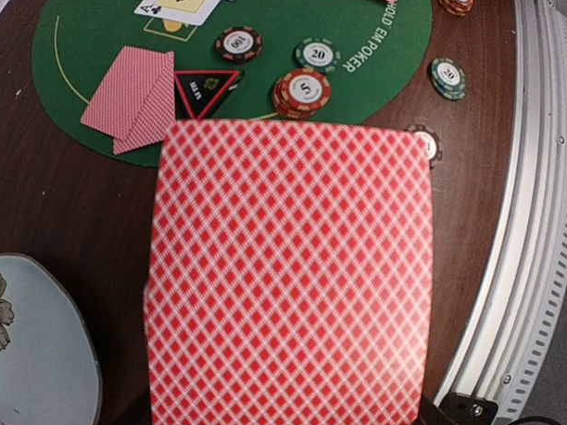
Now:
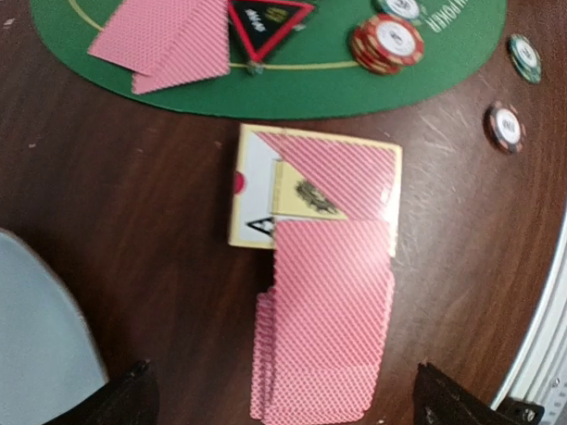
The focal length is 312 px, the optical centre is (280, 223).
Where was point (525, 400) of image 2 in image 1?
[475, 396]
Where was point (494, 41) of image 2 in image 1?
[412, 69]
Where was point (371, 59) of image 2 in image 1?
[285, 110]
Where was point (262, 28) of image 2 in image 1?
[199, 96]
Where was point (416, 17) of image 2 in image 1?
[330, 63]
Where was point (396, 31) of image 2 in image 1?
[306, 82]
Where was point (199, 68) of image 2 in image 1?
[157, 132]
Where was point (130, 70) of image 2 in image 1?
[109, 136]
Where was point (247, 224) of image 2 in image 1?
hidden
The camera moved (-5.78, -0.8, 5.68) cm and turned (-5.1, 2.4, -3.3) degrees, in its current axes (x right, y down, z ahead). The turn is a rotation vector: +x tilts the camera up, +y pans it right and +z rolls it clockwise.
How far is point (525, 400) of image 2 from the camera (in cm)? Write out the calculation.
In image 1: (475, 396)
Lens distortion: too large to triangulate
Estimated depth: about 19.2 cm
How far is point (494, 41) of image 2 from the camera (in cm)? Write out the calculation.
In image 1: (412, 69)
Lens distortion: too large to triangulate
Estimated depth: about 19.3 cm
